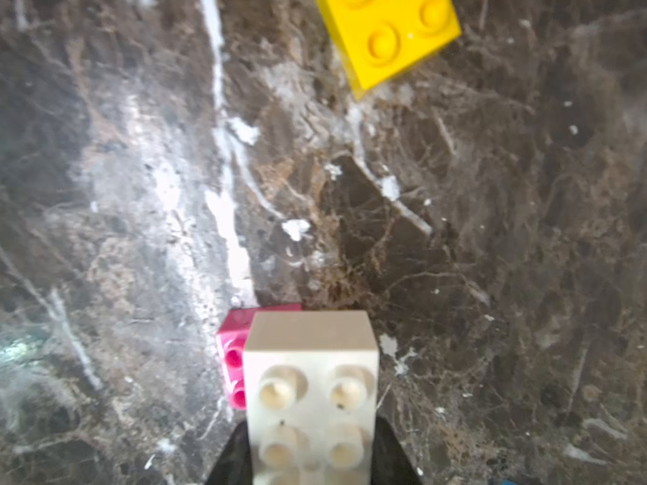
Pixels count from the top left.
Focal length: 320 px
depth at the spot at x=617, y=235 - 13.3 cm
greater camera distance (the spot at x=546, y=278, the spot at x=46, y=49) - The spot at x=546, y=278
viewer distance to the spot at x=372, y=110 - 12.0 cm
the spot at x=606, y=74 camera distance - 12.0 cm
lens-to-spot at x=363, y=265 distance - 13.2 cm
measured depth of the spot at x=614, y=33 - 11.8 cm
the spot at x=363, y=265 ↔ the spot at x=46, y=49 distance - 13.7 cm
